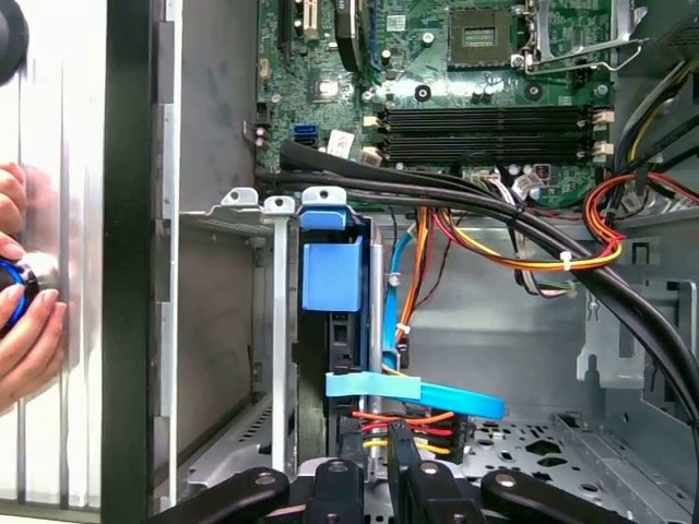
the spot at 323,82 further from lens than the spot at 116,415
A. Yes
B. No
A
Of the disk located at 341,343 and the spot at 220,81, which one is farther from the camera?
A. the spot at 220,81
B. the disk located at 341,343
A
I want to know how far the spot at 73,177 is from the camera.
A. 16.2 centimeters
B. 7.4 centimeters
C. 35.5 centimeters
C
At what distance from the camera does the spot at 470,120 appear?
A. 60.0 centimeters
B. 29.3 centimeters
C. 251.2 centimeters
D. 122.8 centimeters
B
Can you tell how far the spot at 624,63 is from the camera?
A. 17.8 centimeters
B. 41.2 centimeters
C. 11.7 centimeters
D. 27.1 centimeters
D
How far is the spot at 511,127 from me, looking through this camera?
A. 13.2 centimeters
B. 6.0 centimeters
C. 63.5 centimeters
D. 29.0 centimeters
D
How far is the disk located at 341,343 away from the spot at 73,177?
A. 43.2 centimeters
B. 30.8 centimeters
B
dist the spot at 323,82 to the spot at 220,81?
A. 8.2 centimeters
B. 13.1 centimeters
A
